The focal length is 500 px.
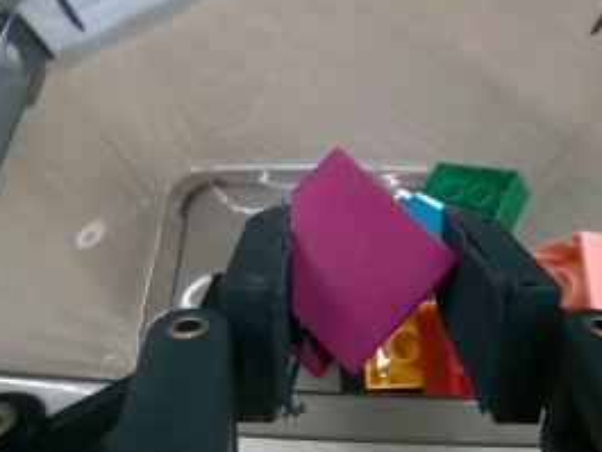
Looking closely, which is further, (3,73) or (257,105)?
(257,105)

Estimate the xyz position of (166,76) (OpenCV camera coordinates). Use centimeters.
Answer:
(-6.2, -7.0, 23.3)

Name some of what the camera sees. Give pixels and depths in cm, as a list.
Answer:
- green brick (478,189): 24.3 cm
- salmon brick (589,271): 14.9 cm
- magenta brick (362,264): 9.2 cm

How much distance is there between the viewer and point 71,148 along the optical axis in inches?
8.48

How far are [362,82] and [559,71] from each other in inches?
3.39

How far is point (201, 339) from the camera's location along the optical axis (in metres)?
0.066

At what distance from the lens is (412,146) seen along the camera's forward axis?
27.5 cm

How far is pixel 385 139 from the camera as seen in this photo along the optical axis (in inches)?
10.69

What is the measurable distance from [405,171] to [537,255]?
0.390 feet

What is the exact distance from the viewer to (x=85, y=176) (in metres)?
0.228

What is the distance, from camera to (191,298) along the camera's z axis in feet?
0.857

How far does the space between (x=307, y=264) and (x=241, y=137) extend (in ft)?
0.659

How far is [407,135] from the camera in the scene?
266mm

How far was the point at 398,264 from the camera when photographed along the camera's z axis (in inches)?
3.57

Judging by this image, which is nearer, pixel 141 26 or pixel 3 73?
pixel 3 73

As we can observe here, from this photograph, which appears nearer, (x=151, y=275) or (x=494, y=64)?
(x=494, y=64)

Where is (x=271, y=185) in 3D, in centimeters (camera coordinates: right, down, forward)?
(-1.6, -2.4, 28.5)

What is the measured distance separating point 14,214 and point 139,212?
0.105 meters
